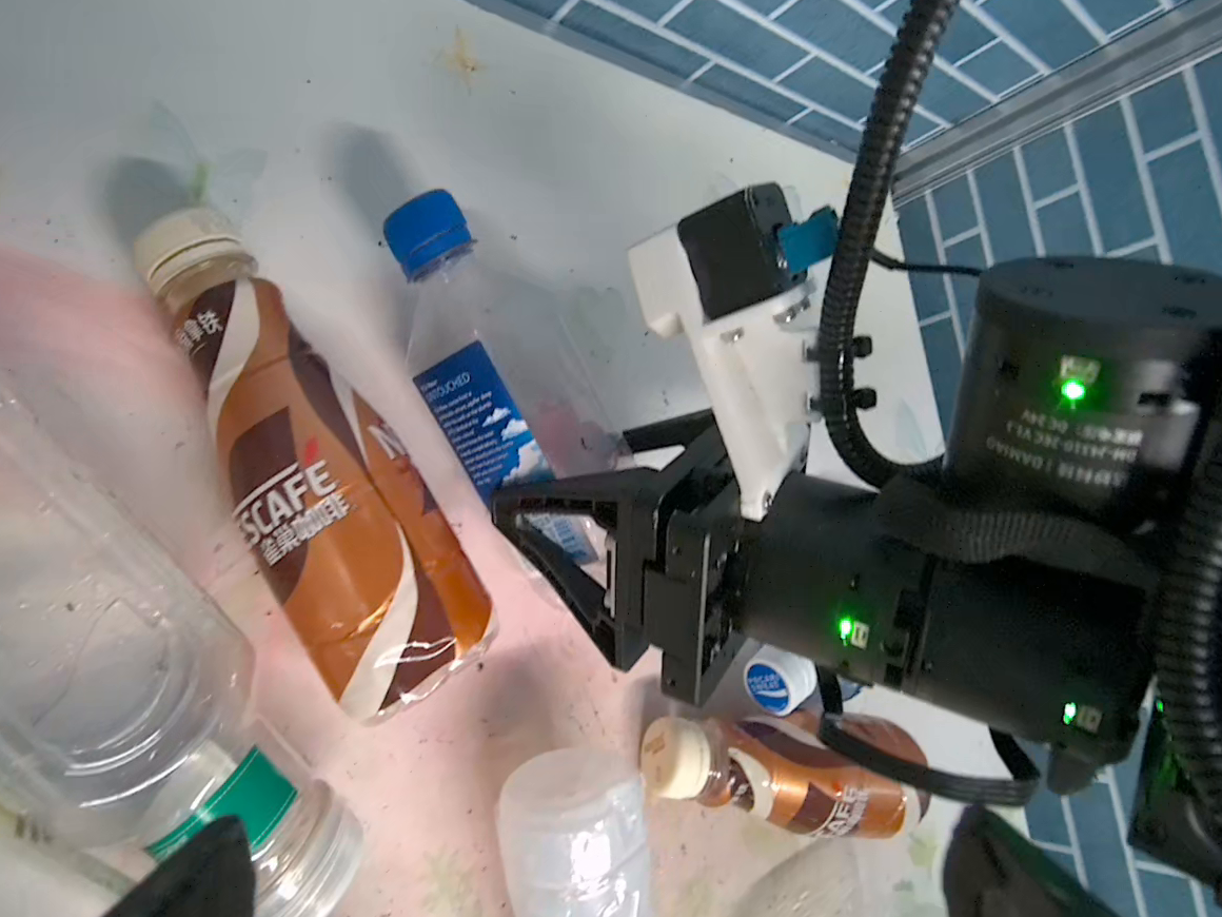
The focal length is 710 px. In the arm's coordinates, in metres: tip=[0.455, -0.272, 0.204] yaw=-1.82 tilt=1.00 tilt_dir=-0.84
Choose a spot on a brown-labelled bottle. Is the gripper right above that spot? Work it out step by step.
Brown-labelled bottle: at (334, 486)
Where the gripper would land: (248, 757)
Offset right in the picture ≈ 0.012 m
Offset up in the picture ≈ 0.073 m
Picture right, in the arm's axes = (cos(yaw), sin(yaw)) = (cos(-1.82), sin(-1.82)) = (-0.247, -0.969)
Picture up, in the arm's axes = (-sin(yaw), cos(yaw)) = (0.969, -0.247)
Move = offset right * picture right + offset up * picture up = 0.012 * (-0.247, -0.969) + 0.073 * (0.969, -0.247) = (0.068, -0.030) m
Goal = tip + move = (0.455, -0.272) + (0.068, -0.030) = (0.523, -0.302) m
Length of the move = sqrt(0.068^2 + (-0.030)^2) = 0.074 m
Lined up (within 0.02 m)? 0.074 >= 0.02, so no
